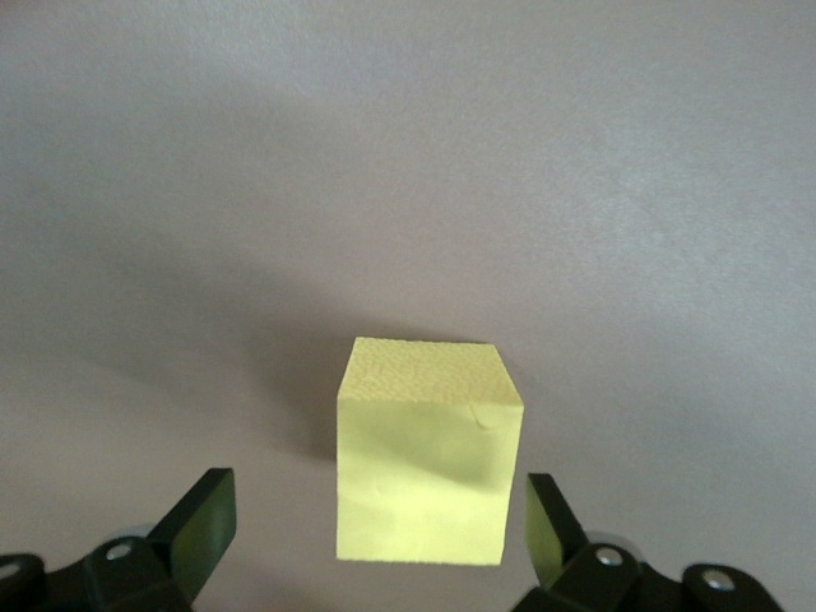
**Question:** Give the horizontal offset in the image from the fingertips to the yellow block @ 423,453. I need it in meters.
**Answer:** Approximately 0.014 meters to the right.

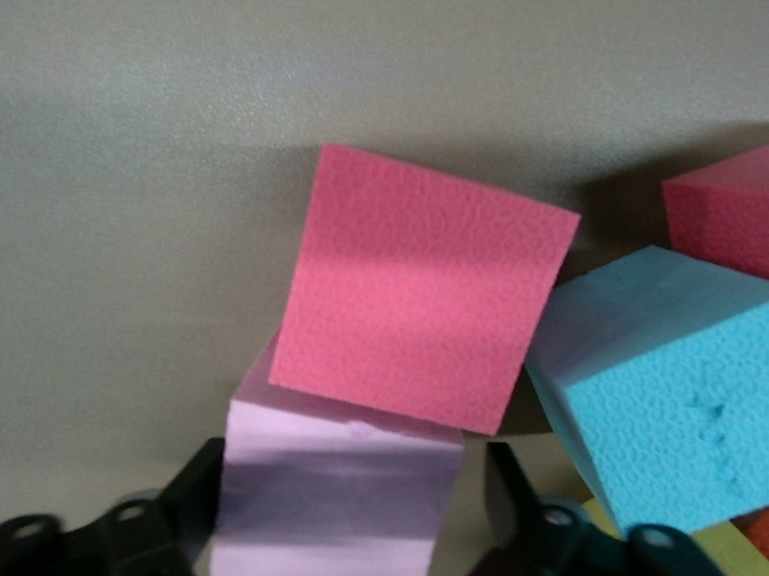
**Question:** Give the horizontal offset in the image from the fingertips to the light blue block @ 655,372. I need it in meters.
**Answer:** Approximately 0.076 meters to the right.

